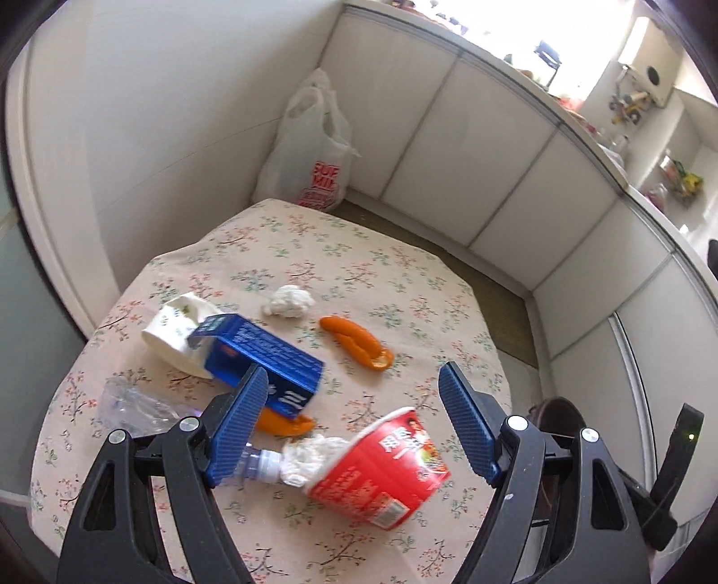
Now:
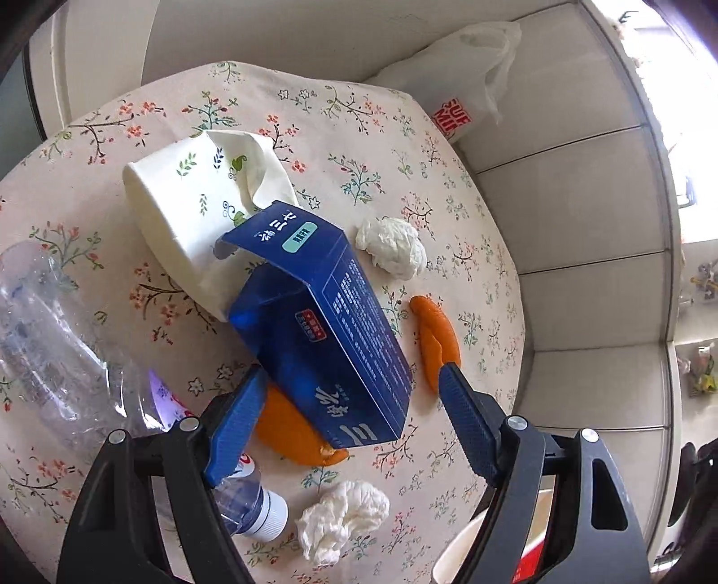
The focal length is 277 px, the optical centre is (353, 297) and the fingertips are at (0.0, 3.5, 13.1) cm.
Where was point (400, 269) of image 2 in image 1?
[296, 312]
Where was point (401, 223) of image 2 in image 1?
[284, 287]
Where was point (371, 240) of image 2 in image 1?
[271, 307]
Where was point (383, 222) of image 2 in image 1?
[274, 293]
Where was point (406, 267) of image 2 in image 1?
[298, 309]
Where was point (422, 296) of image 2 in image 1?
[326, 317]
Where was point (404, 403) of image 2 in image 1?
[315, 376]
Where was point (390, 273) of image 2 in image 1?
[295, 317]
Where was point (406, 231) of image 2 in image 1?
[287, 290]
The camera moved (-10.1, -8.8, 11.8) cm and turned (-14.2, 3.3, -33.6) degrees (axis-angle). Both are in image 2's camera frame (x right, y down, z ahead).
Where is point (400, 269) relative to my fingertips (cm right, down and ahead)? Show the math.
In image 1: (296, 312)
Lens distortion: small
With the camera's turn undone = (296, 312) rotated by (14.2, -3.3, 33.6) degrees = (299, 206)
Parallax in x = 299 - 400 = -101 px
Pixels from centre = 299 - 353 = -54 px
Depth = (focal length * move right - pixels from centre * move ahead) / parallax = (277 * (-10.1) - (-54) * 11.8) / (-101) = (-2797.7 - (-637.2)) / (-101) = -2160.5 / (-101) = 21.4 cm
Right of the camera = (x - centre x) * depth / focal length = (400 - 353) * 21.4 / 277 = 3.6 cm
Down from the camera = (y - centre y) * depth / focal length = (269 - 297) * 21.4 / 277 = -2.2 cm
Offset = (right, down, depth) - fingertips = (3.6, -2.2, 21.4) - (0.0, 3.5, 13.1) = (3.6, -5.7, 8.3) cm
If I closed now, would that point be between the fingertips? no
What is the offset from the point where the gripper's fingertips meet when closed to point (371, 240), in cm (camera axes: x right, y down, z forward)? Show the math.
In image 1: (271, 307)
Lens distortion: small
With the camera's turn undone = (271, 307) rotated by (14.2, -3.3, 33.6) degrees = (279, 185)
Parallax in x = 279 - 371 = -92 px
Pixels from centre = 279 - 353 = -74 px
Depth = (focal length * move right - pixels from centre * move ahead) / parallax = (277 * (-10.1) - (-74) * 11.8) / (-92) = (-2797.7 - (-873.2)) / (-92) = -1924.5 / (-92) = 20.9 cm
Right of the camera = (x - centre x) * depth / focal length = (371 - 353) * 20.9 / 277 = 1.4 cm
Down from the camera = (y - centre y) * depth / focal length = (240 - 297) * 20.9 / 277 = -4.3 cm
Offset = (right, down, depth) - fingertips = (1.4, -4.3, 20.9) - (0.0, 3.5, 13.1) = (1.4, -7.8, 7.8) cm
If I closed now, would that point be between the fingertips? no
